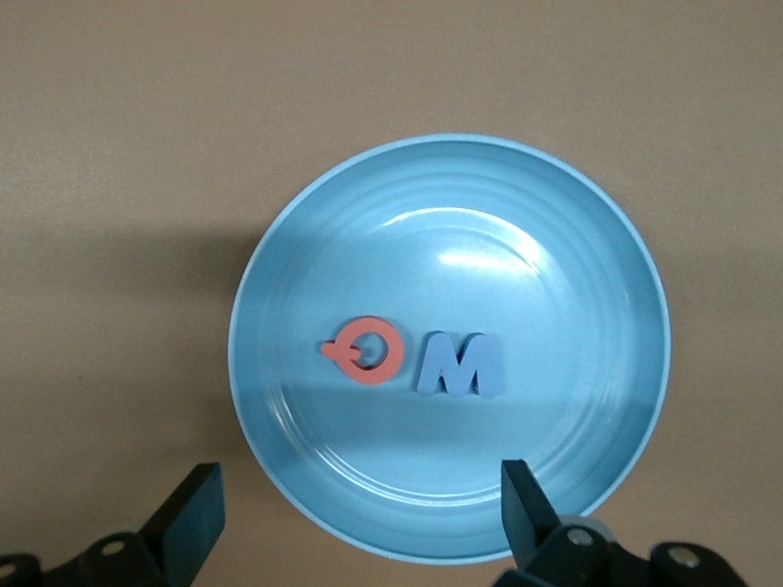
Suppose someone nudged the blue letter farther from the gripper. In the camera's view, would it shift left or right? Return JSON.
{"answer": "right"}

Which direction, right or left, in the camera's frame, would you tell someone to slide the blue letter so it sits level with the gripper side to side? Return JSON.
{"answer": "left"}

